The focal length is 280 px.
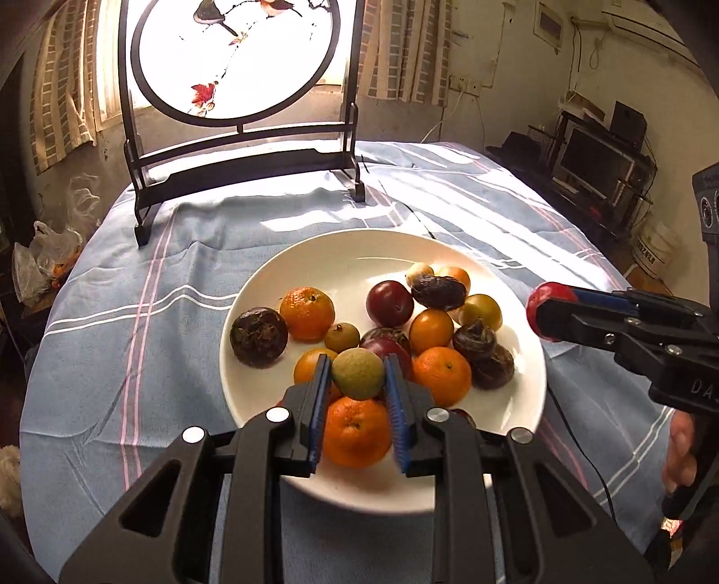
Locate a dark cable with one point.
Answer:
[572,435]

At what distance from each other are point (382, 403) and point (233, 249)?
250mm

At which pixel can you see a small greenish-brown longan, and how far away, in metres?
(358, 374), 0.110 metres

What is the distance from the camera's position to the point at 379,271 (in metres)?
0.279

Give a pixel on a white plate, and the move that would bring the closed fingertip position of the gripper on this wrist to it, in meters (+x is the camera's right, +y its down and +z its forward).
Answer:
(342, 252), offset (-0.014, -0.078, 0.145)

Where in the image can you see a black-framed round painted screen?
(234, 59)

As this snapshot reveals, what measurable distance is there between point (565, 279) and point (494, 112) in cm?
125.1

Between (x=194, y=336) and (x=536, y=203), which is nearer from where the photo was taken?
(x=194, y=336)

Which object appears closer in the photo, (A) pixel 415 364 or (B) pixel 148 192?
(A) pixel 415 364

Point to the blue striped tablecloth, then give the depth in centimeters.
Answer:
(135, 324), 21.1 centimeters

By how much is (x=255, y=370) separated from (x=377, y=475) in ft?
0.366

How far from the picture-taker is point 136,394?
0.541ft

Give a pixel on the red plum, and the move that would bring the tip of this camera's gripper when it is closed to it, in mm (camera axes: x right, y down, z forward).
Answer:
[542, 297], offset (91, -34, -17)

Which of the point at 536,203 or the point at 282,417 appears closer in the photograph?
the point at 282,417

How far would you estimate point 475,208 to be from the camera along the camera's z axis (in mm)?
436

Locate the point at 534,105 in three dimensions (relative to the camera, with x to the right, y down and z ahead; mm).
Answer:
(994, -1061, 1025)

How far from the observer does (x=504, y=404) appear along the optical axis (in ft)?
0.608

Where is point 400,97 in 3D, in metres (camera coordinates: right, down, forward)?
(0.164, -0.734, 0.825)

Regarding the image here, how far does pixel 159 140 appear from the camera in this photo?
2.455ft

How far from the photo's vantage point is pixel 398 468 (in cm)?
15.2

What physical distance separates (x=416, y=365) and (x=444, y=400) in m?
0.032

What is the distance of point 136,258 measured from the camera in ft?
0.915

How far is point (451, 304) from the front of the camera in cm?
20.7
